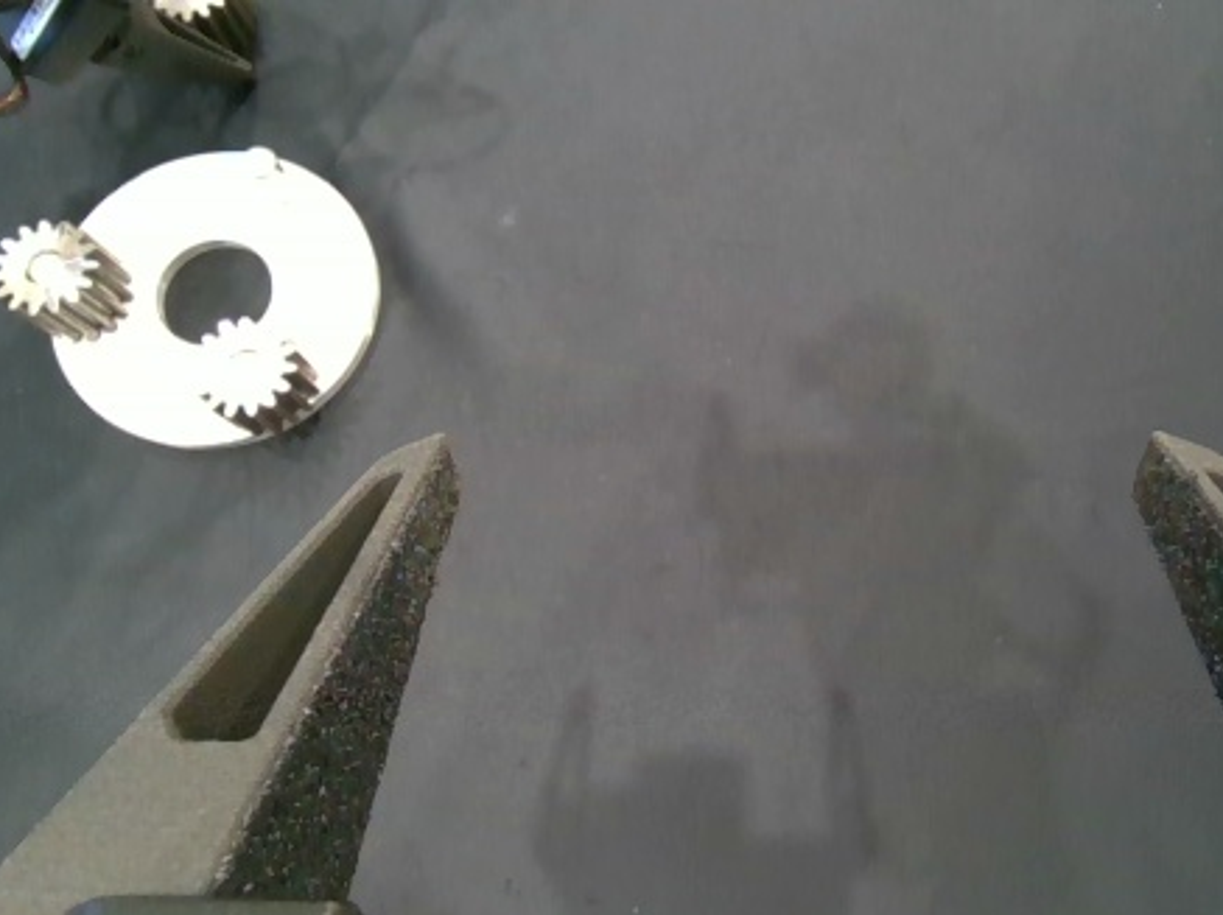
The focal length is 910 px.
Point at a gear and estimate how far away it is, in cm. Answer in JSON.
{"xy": [62, 278], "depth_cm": 36.2}
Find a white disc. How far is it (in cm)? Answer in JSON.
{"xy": [216, 200], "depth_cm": 39.6}
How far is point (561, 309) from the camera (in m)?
0.40
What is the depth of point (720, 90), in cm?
43.0
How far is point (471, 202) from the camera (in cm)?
41.2
